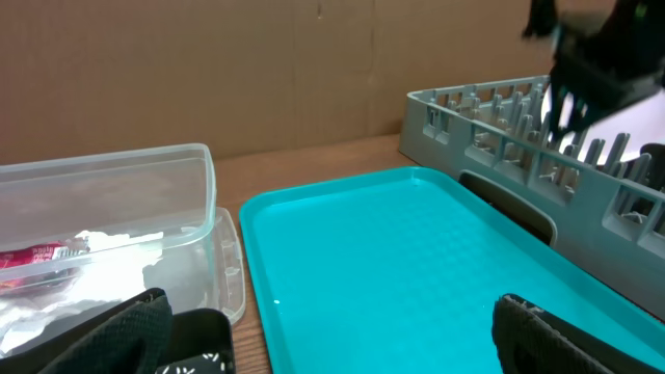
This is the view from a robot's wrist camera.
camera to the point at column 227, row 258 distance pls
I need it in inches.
Depth: 14.2 inches.

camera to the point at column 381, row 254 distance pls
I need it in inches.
Depth: 14.6 inches.

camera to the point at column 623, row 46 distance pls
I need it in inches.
Depth: 11.0 inches.

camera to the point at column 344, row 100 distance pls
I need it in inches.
Depth: 24.5 inches.

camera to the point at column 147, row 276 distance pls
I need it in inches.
Depth: 9.7 inches.

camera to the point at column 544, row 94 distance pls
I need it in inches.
Depth: 27.4 inches.

